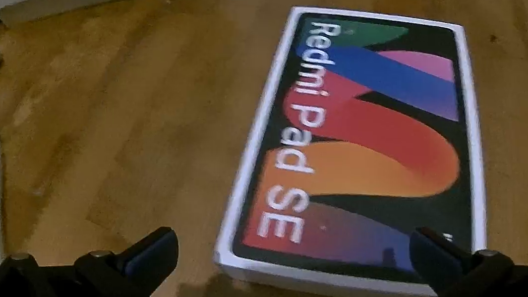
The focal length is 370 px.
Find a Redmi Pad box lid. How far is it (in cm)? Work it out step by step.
Pixel: (362, 150)
Edges: (248, 136), (482, 173)
Apparent size = sqrt((482 - 248)^2 + (173 - 136)^2) = 237 px
True size: about 17.6 cm
Depth = focal length * true size / apparent size = 370 * 17.6 / 237 = 27.5 cm
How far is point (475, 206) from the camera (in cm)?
23.1
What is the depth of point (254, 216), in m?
0.241
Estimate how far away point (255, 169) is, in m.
0.260
